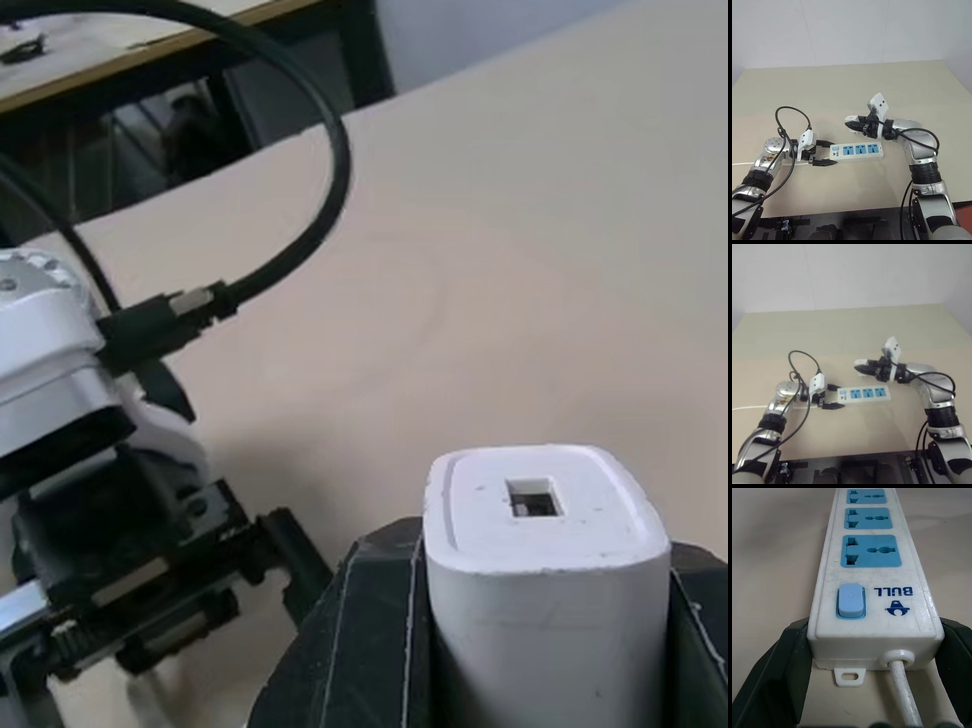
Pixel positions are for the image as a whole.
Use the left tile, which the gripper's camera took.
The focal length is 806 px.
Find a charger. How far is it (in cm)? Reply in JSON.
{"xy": [541, 634], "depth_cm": 6.8}
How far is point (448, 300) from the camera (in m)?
0.408
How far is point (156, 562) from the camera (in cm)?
20.8
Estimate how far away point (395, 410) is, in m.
0.342
